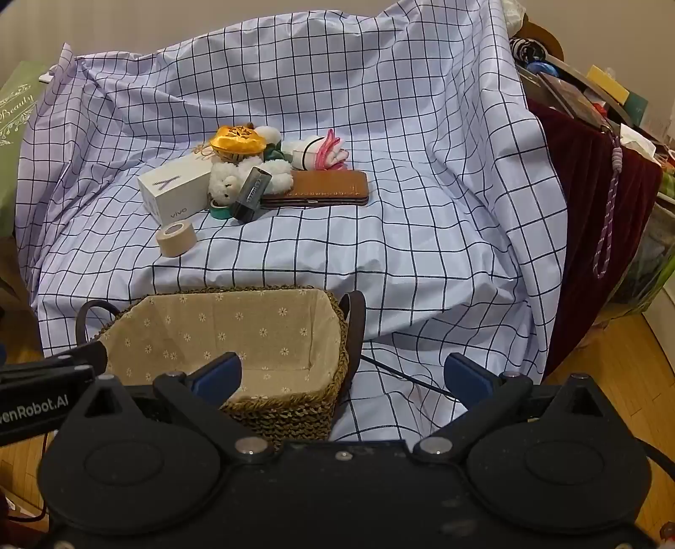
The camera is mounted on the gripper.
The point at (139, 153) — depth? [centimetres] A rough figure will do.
52 centimetres
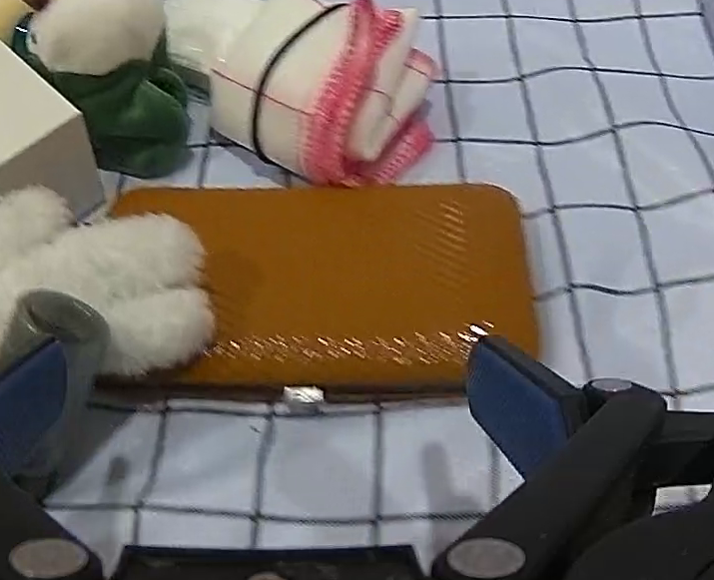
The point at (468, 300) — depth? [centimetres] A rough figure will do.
24 centimetres
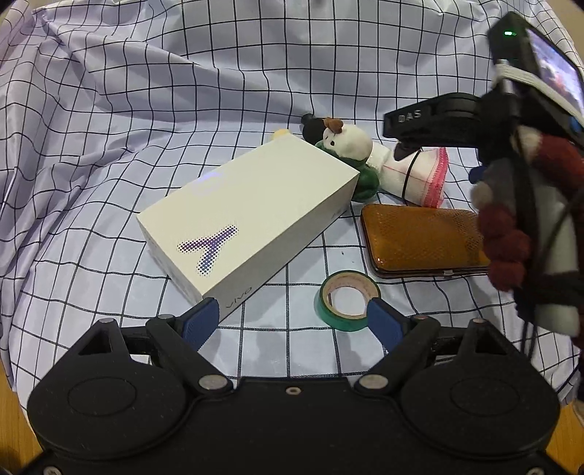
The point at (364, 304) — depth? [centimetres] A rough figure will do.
21 centimetres
